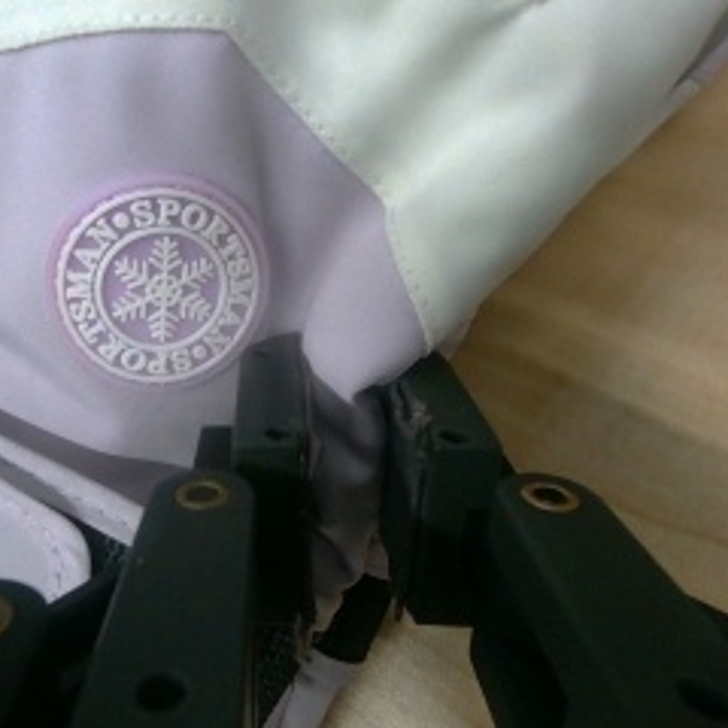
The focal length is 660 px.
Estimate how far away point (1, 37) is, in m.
0.080
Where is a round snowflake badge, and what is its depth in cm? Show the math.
Location: (156, 283)
Endpoints: (56, 285), (259, 285)
Apparent size = 259 - 56 = 203 px
Physical size ≈ 2.6 cm
Distance from the camera = focal length × physical size / apparent size = 660 × 2.6 / 203 = 8.5 cm
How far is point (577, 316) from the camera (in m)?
0.133
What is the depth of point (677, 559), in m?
0.116
